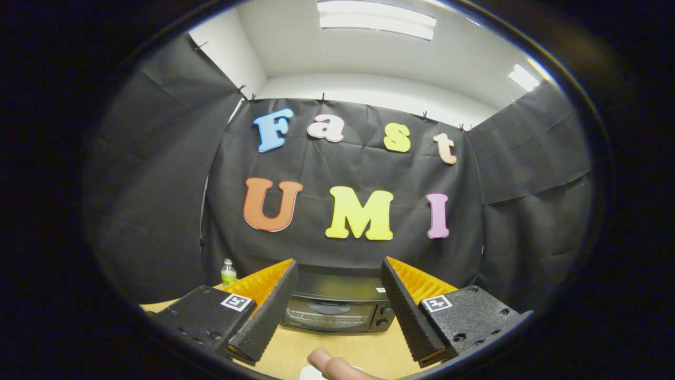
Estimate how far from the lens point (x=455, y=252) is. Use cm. 84 cm
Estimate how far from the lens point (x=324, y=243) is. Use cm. 79 cm
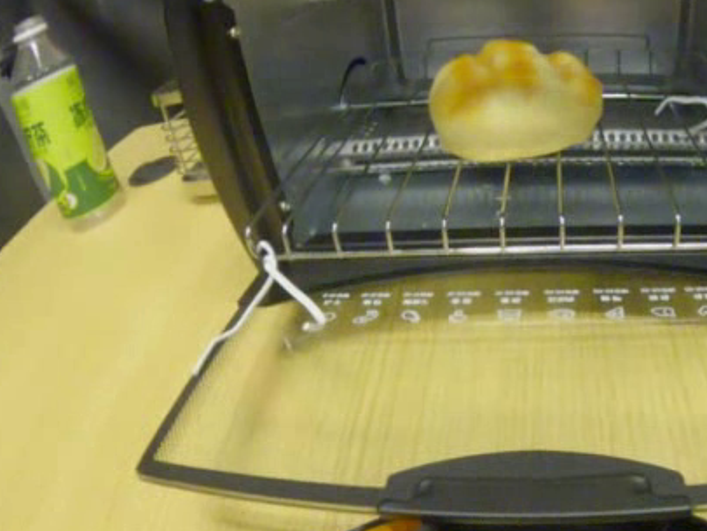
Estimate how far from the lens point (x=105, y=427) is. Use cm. 26 cm
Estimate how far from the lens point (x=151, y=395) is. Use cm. 27 cm
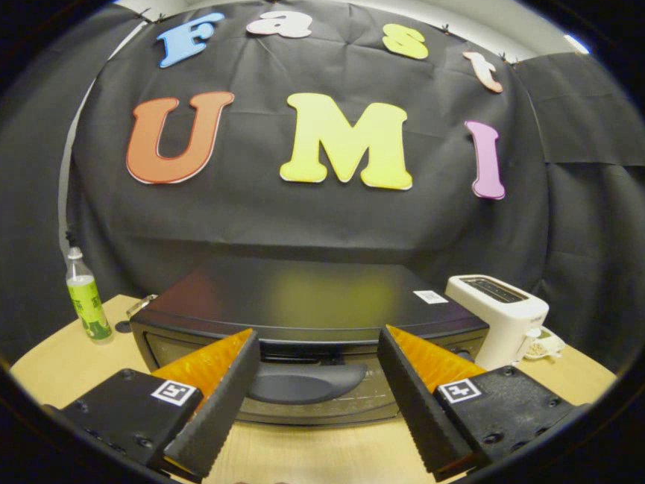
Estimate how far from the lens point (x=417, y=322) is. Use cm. 18 cm
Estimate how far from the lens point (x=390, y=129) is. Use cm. 59 cm
